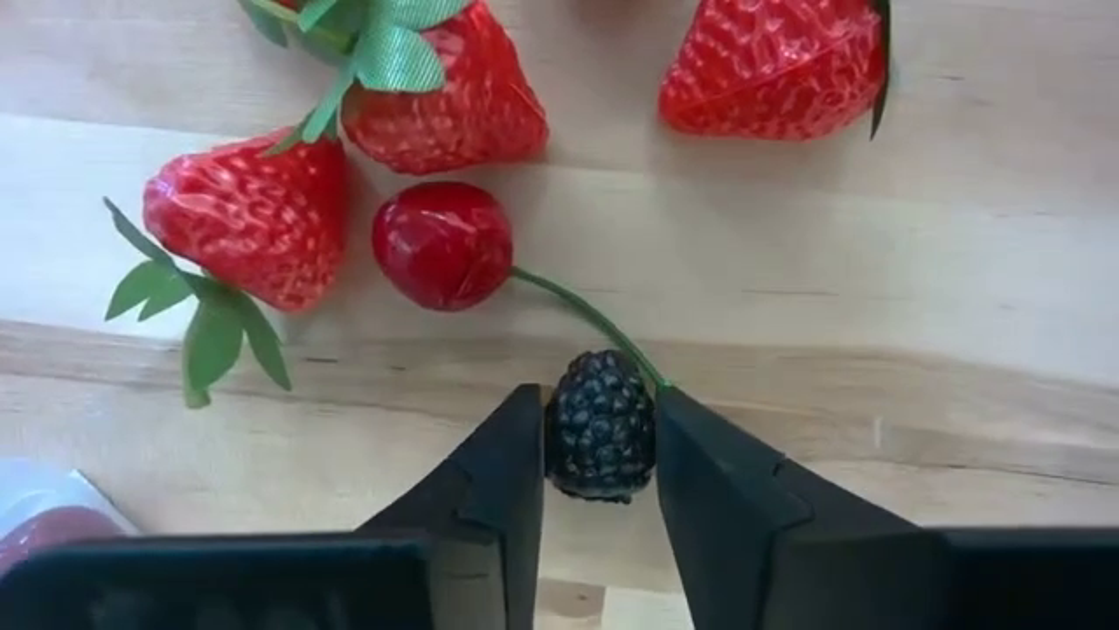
Prompt: If a scanner read this picture from top to bottom, which of the wrinkled red cherry @ column 441, row 224 or the red strawberry @ column 775, row 77 would get scanned last?
Response: The wrinkled red cherry

Prompt: If a sheet slid horizontally across the camera's lens and covered the red strawberry @ column 775, row 77 before the blackberry, which side did it come in from, right or left?
Response: Right

Prompt: Compared with the blackberry, does the wrinkled red cherry @ column 441, row 224 have more room between it and the photo's bottom edge?
Response: Yes

Prompt: Measuring horizontal pixel position from the image's left edge, is the red strawberry @ column 775, row 77 farther from that edge than the blackberry?
Response: Yes

